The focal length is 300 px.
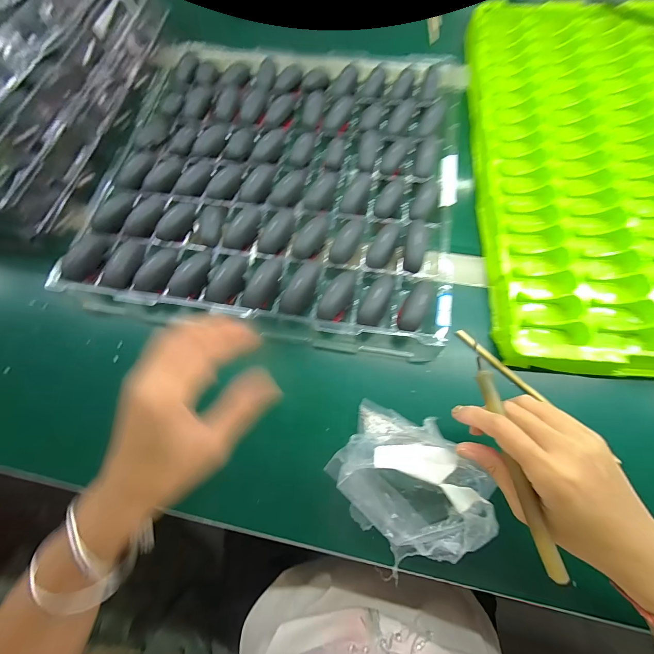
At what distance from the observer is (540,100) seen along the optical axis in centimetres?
41.7

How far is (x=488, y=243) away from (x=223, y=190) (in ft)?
1.130

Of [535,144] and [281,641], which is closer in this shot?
[281,641]

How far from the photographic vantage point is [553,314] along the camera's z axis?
13.61 inches

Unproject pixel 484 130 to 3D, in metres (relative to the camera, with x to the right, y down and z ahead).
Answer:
(0.216, -0.270, 0.411)

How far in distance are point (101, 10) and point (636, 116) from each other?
739 millimetres

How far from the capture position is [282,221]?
14.04 inches

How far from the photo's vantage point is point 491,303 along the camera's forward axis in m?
0.350

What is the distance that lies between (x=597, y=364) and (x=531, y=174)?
0.828 feet

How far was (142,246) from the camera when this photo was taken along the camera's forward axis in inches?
14.25

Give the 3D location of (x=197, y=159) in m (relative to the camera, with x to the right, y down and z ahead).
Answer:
(-0.177, -0.230, 0.410)

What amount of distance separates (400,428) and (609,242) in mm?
350

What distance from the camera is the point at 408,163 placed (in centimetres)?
41.5

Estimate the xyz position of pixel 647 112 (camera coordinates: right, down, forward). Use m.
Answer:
(0.440, -0.294, 0.410)

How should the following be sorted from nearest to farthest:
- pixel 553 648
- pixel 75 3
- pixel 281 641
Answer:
pixel 281 641 → pixel 75 3 → pixel 553 648

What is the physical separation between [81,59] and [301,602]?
0.710 metres

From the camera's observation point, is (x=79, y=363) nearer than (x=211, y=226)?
No

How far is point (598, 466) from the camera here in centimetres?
19.6

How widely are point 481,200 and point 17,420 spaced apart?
0.674 metres

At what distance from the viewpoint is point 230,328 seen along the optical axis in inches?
9.71

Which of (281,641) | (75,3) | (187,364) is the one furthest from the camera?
(75,3)

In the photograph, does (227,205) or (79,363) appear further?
(79,363)

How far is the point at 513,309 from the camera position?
31.7 cm
